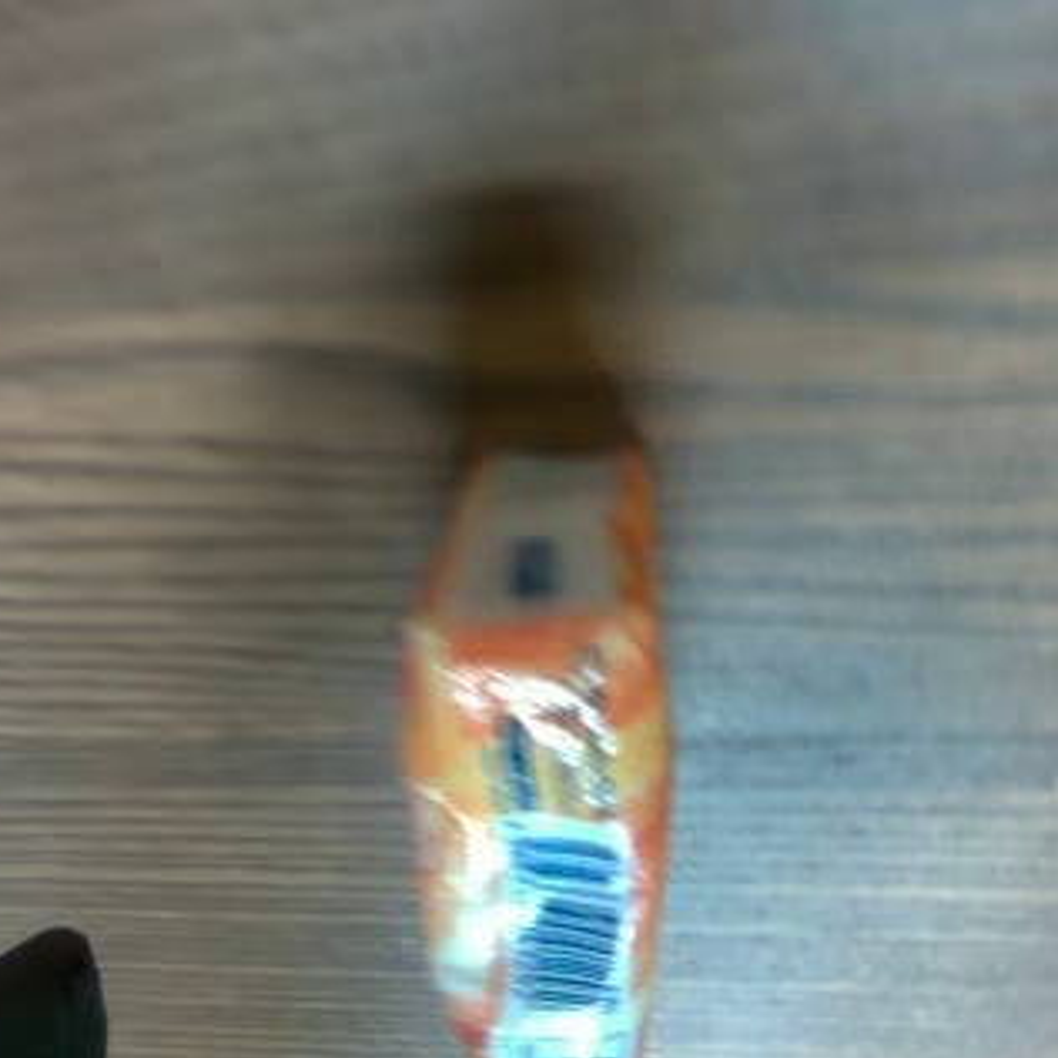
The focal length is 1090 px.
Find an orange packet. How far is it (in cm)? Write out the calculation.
Position in the image: (534, 657)
Opposite edges: (410, 778), (671, 770)
Apparent span = sqrt((671 - 410)**2 + (778 - 770)**2) = 261 px
True span ~ 2.9 cm
Distance = focal length * true span / apparent span = 1090 * 2.9 / 261 = 12.1 cm
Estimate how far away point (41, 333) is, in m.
0.155
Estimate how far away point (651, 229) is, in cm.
14.1
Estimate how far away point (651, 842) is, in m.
0.124
